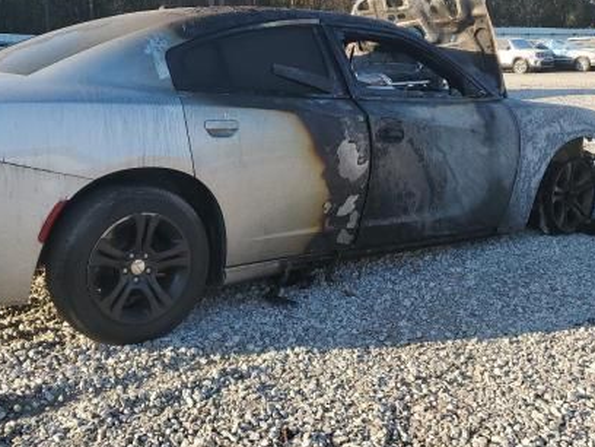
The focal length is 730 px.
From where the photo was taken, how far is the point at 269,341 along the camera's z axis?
3395 mm

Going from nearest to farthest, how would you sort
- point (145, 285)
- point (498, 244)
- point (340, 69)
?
point (145, 285) < point (340, 69) < point (498, 244)

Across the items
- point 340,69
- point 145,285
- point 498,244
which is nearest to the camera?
point 145,285

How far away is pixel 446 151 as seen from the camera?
4312 mm

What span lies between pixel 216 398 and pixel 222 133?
123 centimetres

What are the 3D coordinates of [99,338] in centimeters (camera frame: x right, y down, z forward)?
(-87, 51, 321)

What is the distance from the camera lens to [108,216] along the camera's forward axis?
10.2ft

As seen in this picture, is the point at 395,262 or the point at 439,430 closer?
the point at 439,430

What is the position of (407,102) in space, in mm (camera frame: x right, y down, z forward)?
(616, -678, 4180)

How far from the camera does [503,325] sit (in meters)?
3.69

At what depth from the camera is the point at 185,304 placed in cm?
342

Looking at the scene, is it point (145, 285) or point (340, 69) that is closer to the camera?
point (145, 285)

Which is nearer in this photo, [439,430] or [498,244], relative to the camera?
[439,430]

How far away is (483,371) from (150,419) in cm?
140

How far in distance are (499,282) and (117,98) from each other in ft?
7.87

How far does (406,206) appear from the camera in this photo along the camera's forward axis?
415 cm

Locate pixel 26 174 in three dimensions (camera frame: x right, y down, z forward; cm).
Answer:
(-109, -20, 289)

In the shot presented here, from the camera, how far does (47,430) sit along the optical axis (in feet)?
8.43

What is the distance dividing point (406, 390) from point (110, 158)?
154 cm

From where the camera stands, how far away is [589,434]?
268 centimetres

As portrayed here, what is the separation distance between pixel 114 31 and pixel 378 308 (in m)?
1.94

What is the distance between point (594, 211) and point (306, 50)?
3.14 metres

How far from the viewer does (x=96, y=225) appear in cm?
307
